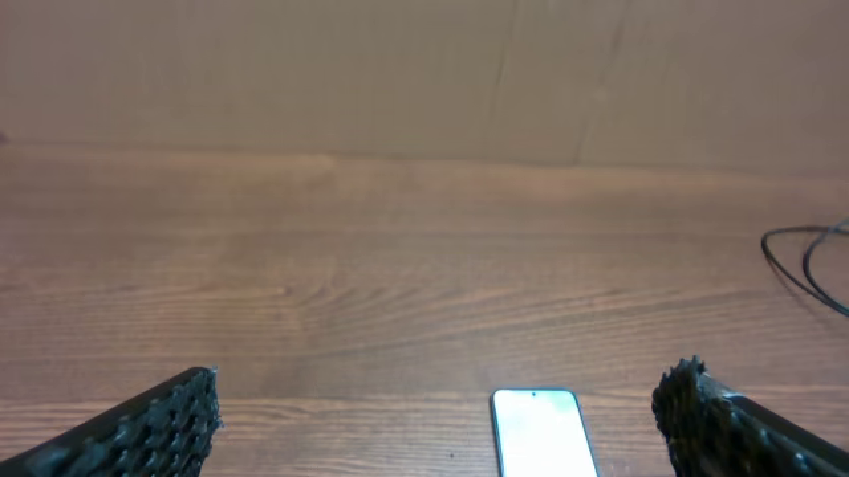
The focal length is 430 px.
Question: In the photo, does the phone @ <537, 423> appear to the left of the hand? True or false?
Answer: false

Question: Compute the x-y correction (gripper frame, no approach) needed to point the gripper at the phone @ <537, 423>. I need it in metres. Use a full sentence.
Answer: To center the phone @ <537, 423> on the tool axis, the gripper moves 0.093 metres to the right and 0.221 metres down.

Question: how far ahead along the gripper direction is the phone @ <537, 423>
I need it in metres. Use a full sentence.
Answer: In the pointing direction, the distance still to close between the jaws and the phone @ <537, 423> is 0.182 metres.

